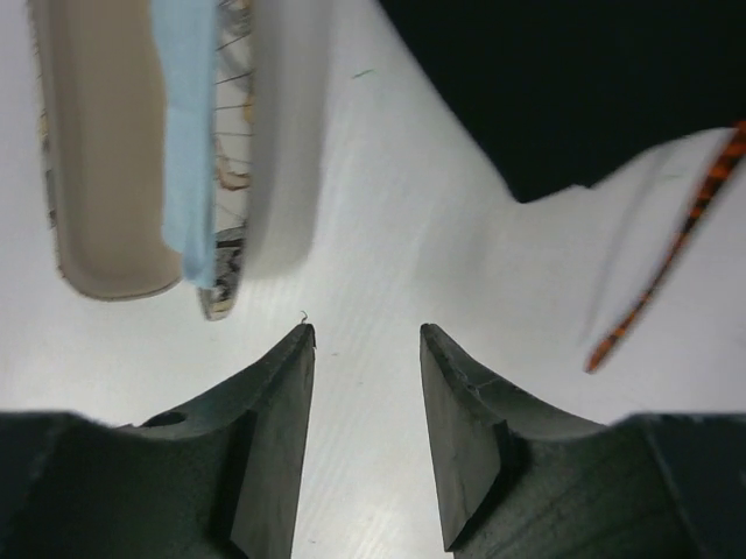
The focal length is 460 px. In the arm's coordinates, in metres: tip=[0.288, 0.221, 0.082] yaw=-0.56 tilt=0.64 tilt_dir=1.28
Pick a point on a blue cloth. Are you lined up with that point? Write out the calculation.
Blue cloth: at (184, 58)
Spot straight below the gripper: (398, 274)
Error right in the image ≈ -0.080 m
Error up in the image ≈ 0.092 m
Image right, in the arm's axes = (cos(yaw), sin(yaw)) = (cos(-0.56), sin(-0.56)) = (0.847, -0.531)
Image up, in the arm's axes = (-sin(yaw), cos(yaw)) = (0.531, 0.847)
Move = error right × image right + error up × image up = -0.080 × (0.847, -0.531) + 0.092 × (0.531, 0.847) = (-0.019, 0.120) m
Goal = tip + move = (0.288, 0.221) + (-0.019, 0.120) = (0.269, 0.341) m
Distance to move = √((-0.019)² + 0.120²) = 0.121 m
Lined up (within 0.02 m)? 0.121 ≥ 0.02, so no
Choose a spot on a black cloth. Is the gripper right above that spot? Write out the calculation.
Black cloth: at (565, 87)
Spot straight below the gripper: (398, 274)
Error right in the image ≈ 0.065 m
Error up in the image ≈ 0.081 m
Image right, in the arm's axes = (cos(yaw), sin(yaw)) = (cos(-0.56), sin(-0.56)) = (0.847, -0.531)
Image up, in the arm's axes = (-sin(yaw), cos(yaw)) = (0.531, 0.847)
Move = error right × image right + error up × image up = 0.065 × (0.847, -0.531) + 0.081 × (0.531, 0.847) = (0.098, 0.034) m
Goal = tip + move = (0.288, 0.221) + (0.098, 0.034) = (0.386, 0.255) m
Distance to move = √(0.098² + 0.034²) = 0.104 m
Lined up (within 0.02 m)? 0.104 ≥ 0.02, so no
